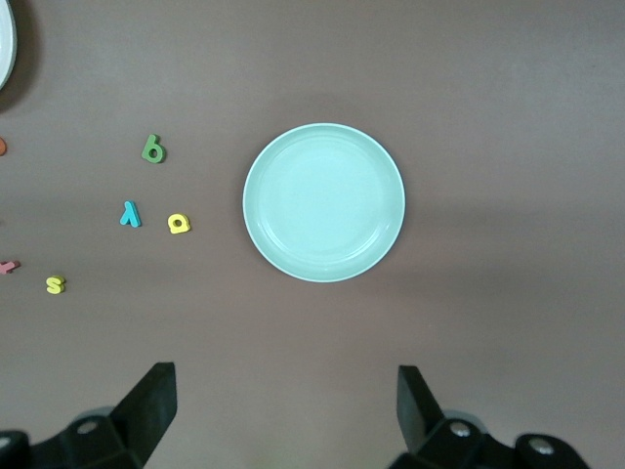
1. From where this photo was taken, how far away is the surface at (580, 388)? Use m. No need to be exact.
0.55 meters, roughly.
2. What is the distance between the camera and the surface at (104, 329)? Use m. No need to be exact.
0.55 meters.
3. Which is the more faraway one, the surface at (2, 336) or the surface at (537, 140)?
The surface at (2, 336) sits farther back.
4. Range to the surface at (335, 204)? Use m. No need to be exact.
Estimated at 0.49 meters.
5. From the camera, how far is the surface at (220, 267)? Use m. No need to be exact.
Roughly 0.52 meters.
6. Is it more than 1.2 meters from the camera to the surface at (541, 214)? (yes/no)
No
